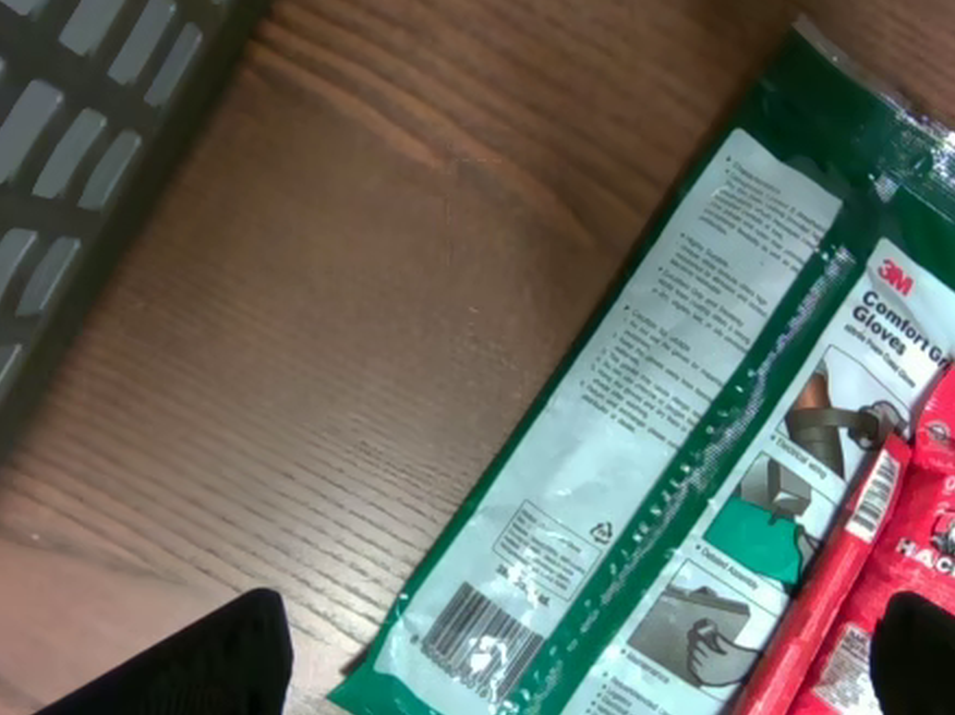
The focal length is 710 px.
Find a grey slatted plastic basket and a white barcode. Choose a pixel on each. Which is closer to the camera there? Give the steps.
Grey slatted plastic basket: pixel (51, 83), depth ≈ 16.2 cm
White barcode: pixel (480, 644), depth ≈ 25.9 cm
Depths: 16.2 < 25.9
Answer: grey slatted plastic basket
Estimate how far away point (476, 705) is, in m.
0.260
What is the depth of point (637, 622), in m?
0.259
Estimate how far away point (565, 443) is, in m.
0.258
